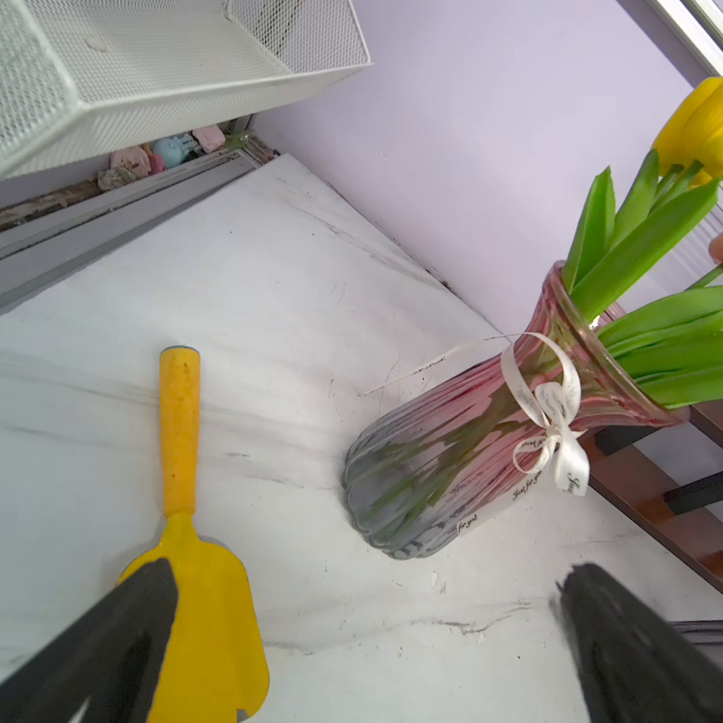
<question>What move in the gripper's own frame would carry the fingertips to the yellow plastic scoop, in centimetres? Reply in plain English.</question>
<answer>My fingers reach the yellow plastic scoop once I move 8.0 centimeters left, 13.3 centimeters down and 5.0 centimeters forward.</answer>
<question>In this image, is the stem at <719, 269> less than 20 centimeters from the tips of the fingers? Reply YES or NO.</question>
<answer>NO</answer>
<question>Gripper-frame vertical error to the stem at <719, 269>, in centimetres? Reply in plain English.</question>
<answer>The up/down offset of the stem at <719, 269> from the tool axis, in the tool frame, is 2.3 centimeters up.</answer>
